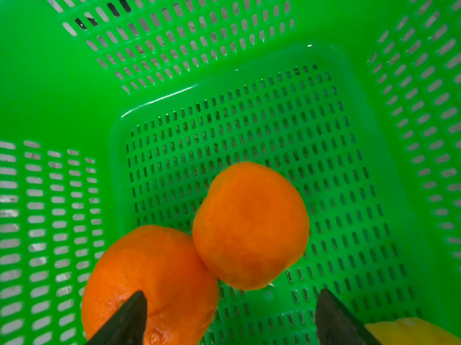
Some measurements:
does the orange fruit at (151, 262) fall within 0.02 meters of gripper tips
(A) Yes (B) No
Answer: (B) No
